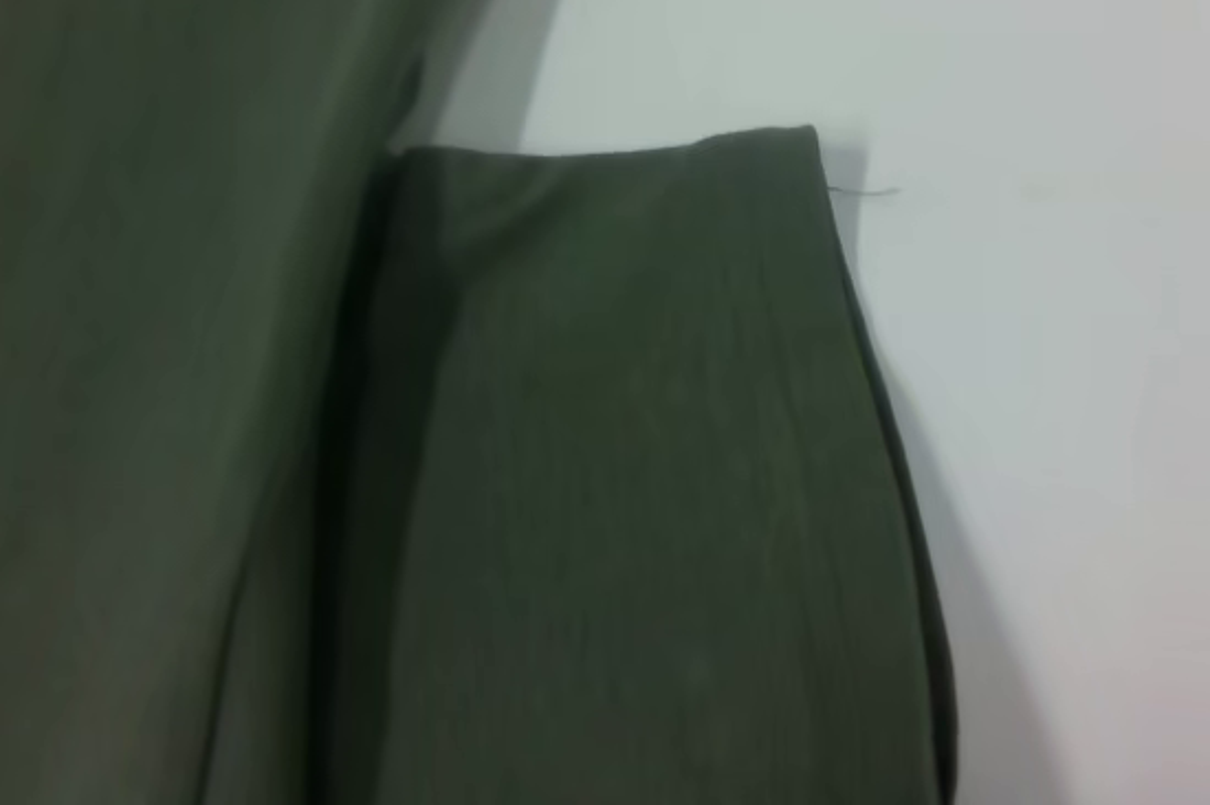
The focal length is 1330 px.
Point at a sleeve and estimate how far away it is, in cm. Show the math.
Position in the image: (639, 478)
Edges: (320, 466), (905, 466)
Apparent size = 905 − 320 = 585 px
True size ≈ 9.9 cm
Distance = focal length × true size ÷ apparent size = 1330 × 9.9 ÷ 585 = 22.5 cm
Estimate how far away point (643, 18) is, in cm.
26.6
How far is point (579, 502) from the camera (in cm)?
22.2
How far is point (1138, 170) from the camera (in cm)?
23.9
